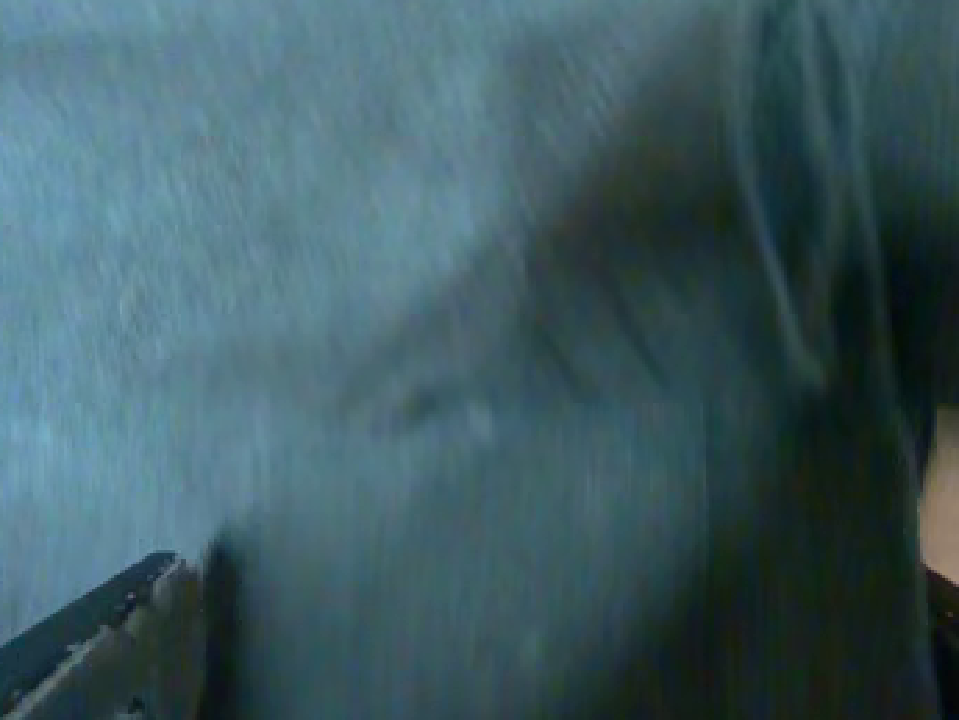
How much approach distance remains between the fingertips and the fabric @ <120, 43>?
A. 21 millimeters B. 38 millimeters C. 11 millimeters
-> B
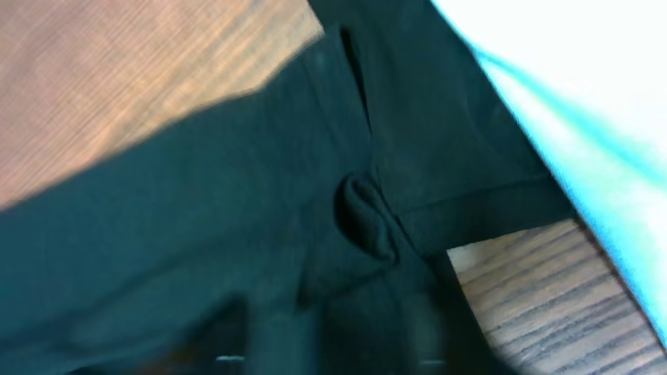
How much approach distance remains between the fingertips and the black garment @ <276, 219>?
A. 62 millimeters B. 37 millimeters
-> A
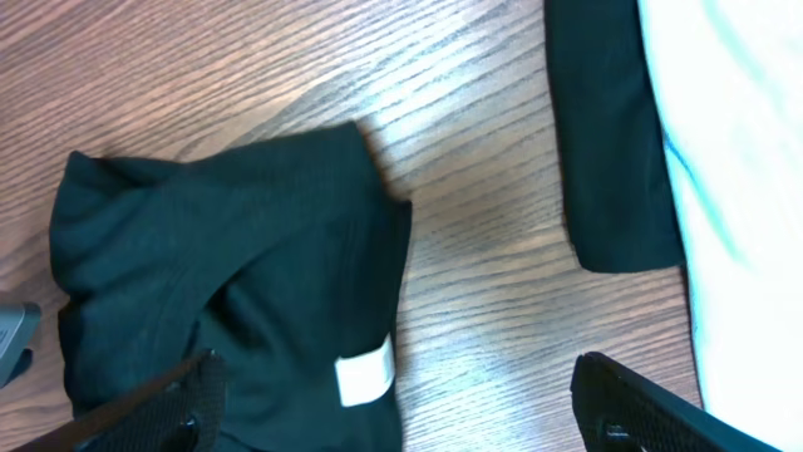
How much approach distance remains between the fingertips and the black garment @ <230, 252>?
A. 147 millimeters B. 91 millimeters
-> A
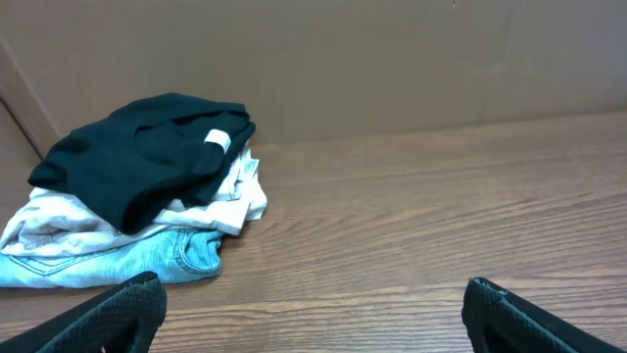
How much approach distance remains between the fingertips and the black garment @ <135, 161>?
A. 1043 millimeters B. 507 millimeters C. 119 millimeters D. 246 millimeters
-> D
